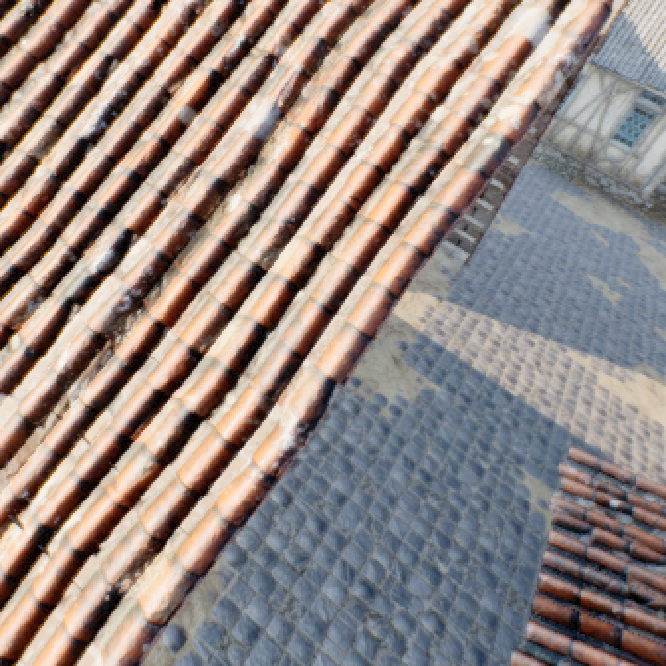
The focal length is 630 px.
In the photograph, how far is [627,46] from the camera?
20.3 metres

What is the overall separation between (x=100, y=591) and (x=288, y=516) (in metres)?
5.18

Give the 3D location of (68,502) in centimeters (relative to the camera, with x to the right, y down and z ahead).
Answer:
(-107, 67, 253)

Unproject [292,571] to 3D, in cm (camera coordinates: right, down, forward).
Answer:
(-48, 244, 703)

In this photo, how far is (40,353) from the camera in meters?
2.64

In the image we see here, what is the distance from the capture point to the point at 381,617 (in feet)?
23.4

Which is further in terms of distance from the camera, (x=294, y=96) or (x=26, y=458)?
(x=294, y=96)

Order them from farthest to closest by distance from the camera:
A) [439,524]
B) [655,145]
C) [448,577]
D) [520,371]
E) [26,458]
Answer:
1. [655,145]
2. [520,371]
3. [439,524]
4. [448,577]
5. [26,458]

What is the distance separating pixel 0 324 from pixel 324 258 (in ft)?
4.72

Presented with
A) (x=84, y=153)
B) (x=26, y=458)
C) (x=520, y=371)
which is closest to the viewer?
(x=26, y=458)

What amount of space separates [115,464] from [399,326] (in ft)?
29.1

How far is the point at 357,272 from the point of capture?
2691 mm

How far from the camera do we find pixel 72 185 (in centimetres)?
281

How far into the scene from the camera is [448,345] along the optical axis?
11385 mm

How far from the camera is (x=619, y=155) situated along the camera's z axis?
21632 millimetres

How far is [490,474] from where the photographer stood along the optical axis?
9.47 meters

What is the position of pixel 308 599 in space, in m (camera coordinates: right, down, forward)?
(-0.31, 2.64, 6.90)

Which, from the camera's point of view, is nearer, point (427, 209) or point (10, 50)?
point (427, 209)

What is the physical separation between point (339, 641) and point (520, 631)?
2249 millimetres

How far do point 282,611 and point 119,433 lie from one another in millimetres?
4724

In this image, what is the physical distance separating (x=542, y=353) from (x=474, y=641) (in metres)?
6.25

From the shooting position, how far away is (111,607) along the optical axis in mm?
2453
